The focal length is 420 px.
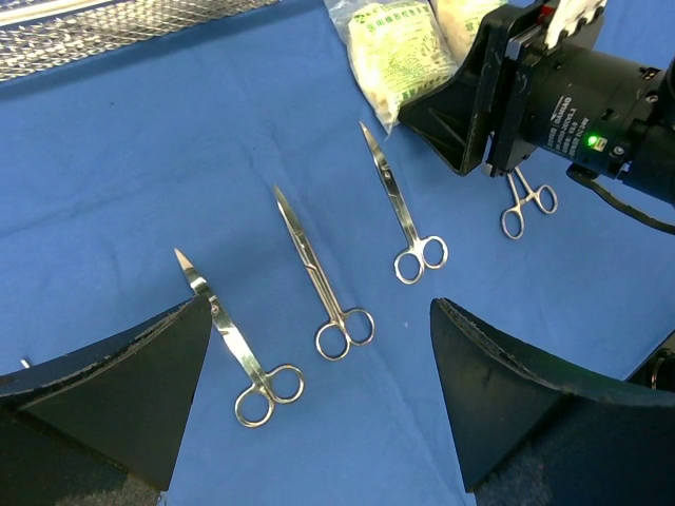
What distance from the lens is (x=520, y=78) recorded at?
0.707ft

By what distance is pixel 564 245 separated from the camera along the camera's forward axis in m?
0.405

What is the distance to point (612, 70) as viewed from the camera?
0.207 meters

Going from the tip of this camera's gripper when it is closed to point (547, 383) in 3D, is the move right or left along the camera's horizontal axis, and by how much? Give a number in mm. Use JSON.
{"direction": "right", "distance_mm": 43}

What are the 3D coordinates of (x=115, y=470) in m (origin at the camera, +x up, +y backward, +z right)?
(-0.045, -0.086, -0.046)

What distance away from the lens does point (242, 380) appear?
0.286 meters

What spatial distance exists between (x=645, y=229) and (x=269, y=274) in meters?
0.420

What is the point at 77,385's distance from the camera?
0.240 feet

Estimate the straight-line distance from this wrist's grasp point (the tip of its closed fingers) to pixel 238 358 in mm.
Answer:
157

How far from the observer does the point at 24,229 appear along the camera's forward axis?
239 mm

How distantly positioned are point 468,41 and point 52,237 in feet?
1.082

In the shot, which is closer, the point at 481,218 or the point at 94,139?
the point at 94,139

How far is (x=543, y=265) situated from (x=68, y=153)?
1.297 feet

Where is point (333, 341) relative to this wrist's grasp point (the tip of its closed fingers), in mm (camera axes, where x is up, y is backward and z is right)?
(-45, -162, 4)

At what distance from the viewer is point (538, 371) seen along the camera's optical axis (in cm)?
8.1

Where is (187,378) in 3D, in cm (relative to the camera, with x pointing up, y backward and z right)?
(-3.7, -12.5, -4.5)

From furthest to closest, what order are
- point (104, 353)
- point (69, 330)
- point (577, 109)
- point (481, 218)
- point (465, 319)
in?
1. point (481, 218)
2. point (69, 330)
3. point (577, 109)
4. point (465, 319)
5. point (104, 353)

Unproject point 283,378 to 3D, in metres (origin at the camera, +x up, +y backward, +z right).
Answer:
(-0.087, -0.297, -0.037)

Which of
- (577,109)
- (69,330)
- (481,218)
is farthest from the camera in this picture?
(481,218)

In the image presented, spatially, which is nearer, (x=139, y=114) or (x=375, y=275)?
(x=139, y=114)

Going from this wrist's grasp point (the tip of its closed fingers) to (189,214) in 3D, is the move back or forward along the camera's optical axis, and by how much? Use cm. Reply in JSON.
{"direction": "forward", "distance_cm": 12.5}

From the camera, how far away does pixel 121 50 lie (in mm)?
260

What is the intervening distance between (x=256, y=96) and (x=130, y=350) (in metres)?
0.241

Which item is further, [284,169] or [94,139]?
[284,169]

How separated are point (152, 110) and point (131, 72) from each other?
2.6 centimetres

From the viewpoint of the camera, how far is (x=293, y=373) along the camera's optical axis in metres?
0.300

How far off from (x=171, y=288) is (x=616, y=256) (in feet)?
1.427
